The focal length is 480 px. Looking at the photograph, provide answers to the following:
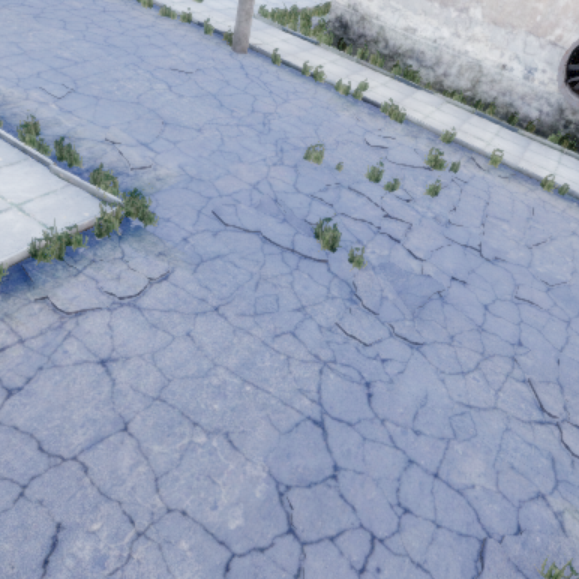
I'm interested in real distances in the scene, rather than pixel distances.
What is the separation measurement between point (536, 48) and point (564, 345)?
1080 cm

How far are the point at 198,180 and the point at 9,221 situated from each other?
3.14 metres

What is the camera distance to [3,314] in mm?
5958

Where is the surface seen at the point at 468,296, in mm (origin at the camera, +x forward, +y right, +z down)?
(8120, 3090, 99)

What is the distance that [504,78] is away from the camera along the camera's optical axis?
14.8 metres

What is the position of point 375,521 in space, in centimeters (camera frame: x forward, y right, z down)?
(507, 90, 238)

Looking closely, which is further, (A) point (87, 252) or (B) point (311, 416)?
(A) point (87, 252)

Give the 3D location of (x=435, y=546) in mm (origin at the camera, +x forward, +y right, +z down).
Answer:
(4996, 1507, 2619)

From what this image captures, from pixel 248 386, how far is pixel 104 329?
1923mm

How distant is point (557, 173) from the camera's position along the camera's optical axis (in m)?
13.1

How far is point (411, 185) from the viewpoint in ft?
34.9

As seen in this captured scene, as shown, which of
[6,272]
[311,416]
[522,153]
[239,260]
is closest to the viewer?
[311,416]

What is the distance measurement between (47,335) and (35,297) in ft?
1.90

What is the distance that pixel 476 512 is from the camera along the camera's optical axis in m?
5.35

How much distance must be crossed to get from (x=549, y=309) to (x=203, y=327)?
6.07 meters

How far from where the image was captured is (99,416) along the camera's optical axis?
17.3 ft

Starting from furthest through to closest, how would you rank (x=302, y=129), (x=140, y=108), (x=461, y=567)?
(x=302, y=129) → (x=140, y=108) → (x=461, y=567)

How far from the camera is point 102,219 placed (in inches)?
278

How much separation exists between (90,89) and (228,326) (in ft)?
24.1

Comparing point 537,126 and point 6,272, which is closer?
point 6,272

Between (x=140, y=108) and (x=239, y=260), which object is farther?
(x=140, y=108)

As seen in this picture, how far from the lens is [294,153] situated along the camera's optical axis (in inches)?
414

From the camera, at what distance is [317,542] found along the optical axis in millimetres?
4807
